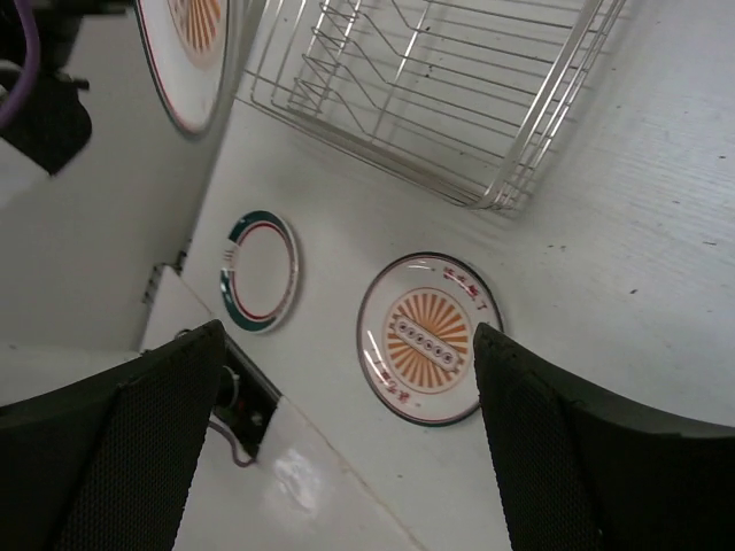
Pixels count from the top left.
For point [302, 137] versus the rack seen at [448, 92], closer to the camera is the rack seen at [448, 92].
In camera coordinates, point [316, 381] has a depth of 0.590 metres.
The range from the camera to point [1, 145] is 0.356 metres.
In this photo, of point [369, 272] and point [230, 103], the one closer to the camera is point [369, 272].
